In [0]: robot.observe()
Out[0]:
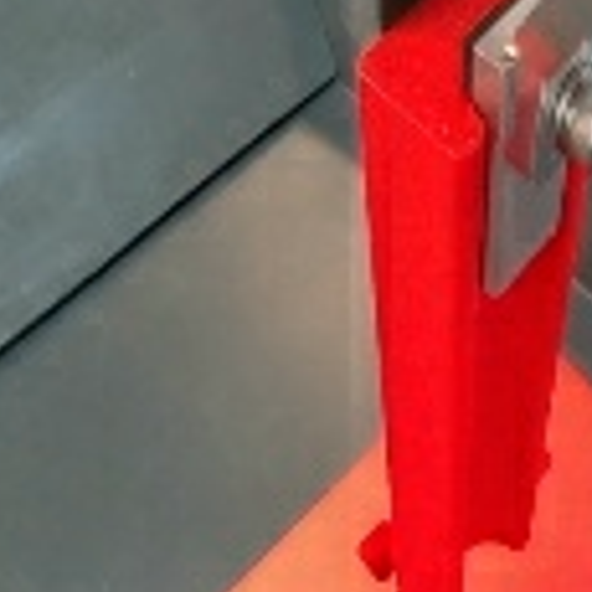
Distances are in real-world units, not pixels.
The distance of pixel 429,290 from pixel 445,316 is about 0.5 cm.
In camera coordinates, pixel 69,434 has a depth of 47.6 cm.
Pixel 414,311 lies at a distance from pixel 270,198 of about 40.6 cm.
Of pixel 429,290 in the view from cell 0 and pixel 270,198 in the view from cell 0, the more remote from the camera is pixel 270,198 in the view from cell 0.
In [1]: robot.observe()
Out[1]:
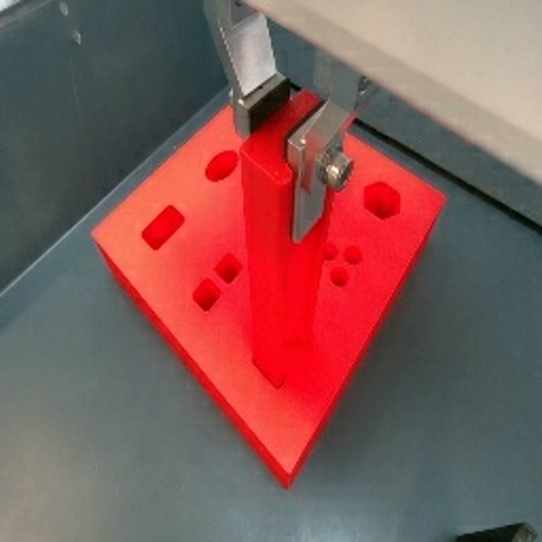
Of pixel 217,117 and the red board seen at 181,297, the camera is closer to the red board seen at 181,297.
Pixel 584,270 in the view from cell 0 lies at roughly 46.9 cm from the camera.
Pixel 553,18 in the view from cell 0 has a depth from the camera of 11.0 cm.
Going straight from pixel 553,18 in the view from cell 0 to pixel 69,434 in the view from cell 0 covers 41.0 cm.
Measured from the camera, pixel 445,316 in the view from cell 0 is 14.3 cm away.
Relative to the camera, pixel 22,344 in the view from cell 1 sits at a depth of 30.2 cm.
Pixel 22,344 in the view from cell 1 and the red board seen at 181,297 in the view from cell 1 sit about 16.8 cm from each other.
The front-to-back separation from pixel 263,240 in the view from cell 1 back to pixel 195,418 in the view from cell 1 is 12.3 cm.
